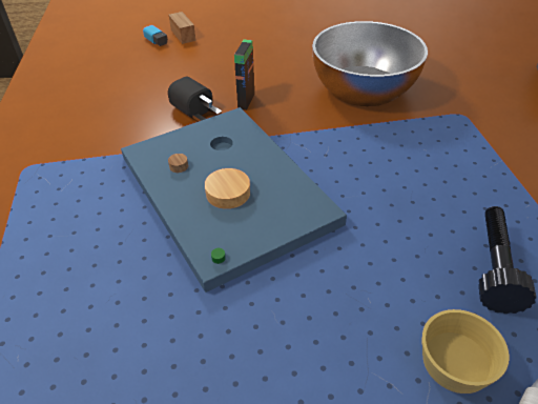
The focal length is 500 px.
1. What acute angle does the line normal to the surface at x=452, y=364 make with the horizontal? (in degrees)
90
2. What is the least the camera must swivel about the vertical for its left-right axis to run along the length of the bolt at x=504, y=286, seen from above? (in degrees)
78
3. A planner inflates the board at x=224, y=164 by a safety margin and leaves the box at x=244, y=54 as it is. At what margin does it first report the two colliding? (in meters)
0.015
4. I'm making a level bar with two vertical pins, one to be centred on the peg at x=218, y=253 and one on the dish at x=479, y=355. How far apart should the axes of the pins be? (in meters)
0.196
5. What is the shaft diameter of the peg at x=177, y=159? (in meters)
0.019
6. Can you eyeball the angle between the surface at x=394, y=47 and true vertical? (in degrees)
19
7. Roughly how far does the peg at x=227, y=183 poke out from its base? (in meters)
0.013
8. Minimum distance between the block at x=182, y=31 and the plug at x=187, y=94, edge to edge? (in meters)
0.140
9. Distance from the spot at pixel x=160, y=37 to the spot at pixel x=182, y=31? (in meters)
0.032
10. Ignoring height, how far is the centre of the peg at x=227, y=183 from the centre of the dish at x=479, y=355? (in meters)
0.238
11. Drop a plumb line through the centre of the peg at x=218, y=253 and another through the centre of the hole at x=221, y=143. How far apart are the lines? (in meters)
0.153
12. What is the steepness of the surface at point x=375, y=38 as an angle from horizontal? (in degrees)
77
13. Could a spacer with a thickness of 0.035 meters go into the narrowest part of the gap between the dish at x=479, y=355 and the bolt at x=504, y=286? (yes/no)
no
